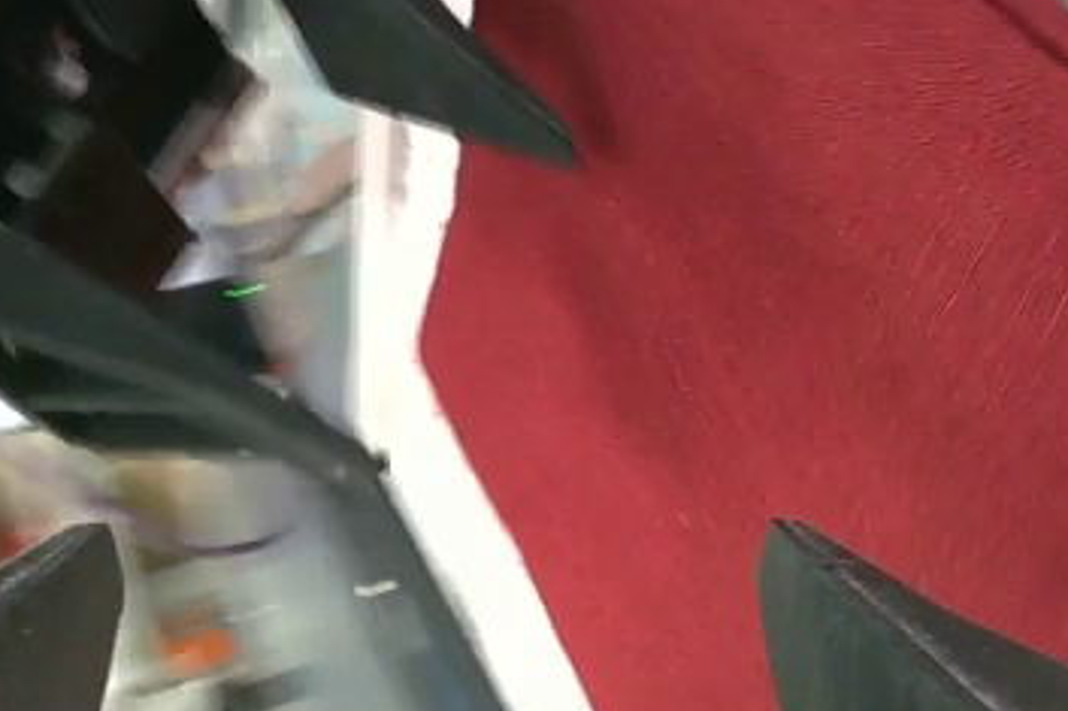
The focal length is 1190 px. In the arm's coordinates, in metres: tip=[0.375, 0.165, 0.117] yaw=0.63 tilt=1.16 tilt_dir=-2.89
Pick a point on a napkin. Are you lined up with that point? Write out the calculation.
Napkin: pixel (930, 298)
Spot straight below the gripper: (1021, 377)
Offset right in the picture ≈ -0.021 m
Offset up in the picture ≈ 0.005 m
Picture right, in the arm's axes = (cos(yaw), sin(yaw)) = (cos(0.63), sin(0.63)) = (0.808, 0.589)
Picture up, in the arm's axes = (-sin(yaw), cos(yaw)) = (-0.589, 0.808)
Move = offset right × picture right + offset up × picture up = -0.021 × (0.808, 0.589) + 0.005 × (-0.589, 0.808) = (-0.020, -0.008) m
Target = tip + move = (0.375, 0.165) + (-0.020, -0.008) = (0.355, 0.157) m
Distance to move = √((-0.020)² + (-0.008)²) = 0.022 m
Lined up (within 0.02 m)? 0.022 ≥ 0.02, so no
